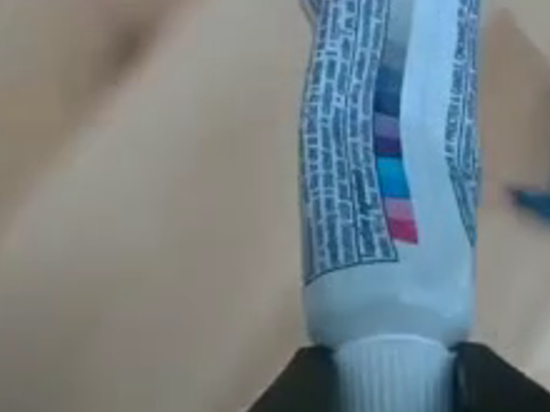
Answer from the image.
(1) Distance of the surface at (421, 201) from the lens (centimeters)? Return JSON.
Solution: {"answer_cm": 12.5}
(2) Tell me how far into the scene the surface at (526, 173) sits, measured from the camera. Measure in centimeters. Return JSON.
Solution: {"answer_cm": 32.8}
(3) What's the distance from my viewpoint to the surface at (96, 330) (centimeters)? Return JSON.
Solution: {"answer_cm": 25.2}
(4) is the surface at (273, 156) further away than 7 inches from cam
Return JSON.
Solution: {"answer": true}
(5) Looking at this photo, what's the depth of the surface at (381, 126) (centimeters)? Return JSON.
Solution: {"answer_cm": 13.0}
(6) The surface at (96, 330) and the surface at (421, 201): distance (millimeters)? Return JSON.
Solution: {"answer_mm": 154}
